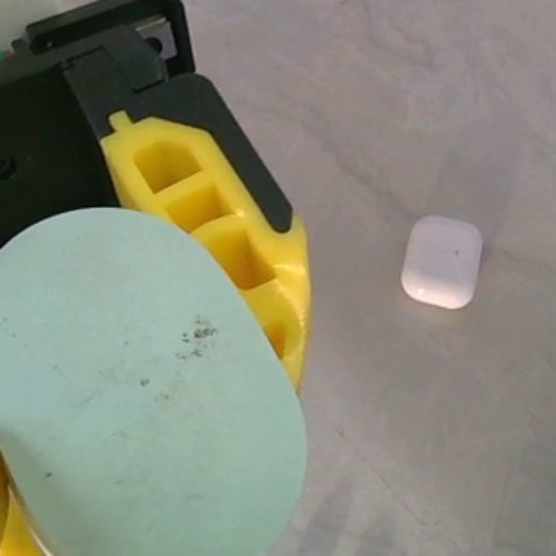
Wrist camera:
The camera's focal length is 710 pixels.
Looking at this image, is the white case located at (x=439, y=260) narrow enough for a gripper whose fingers open to 3 cm? Reply YES or NO.
Answer:
NO
Is the white case located at (x=439, y=260) to the left or right of the green case located at (x=132, y=421) in the image?
Answer:
right
does moving the green case located at (x=132, y=421) to the white case located at (x=439, y=260) mean bringing it closer to the camera or farther from the camera?
Answer:
farther
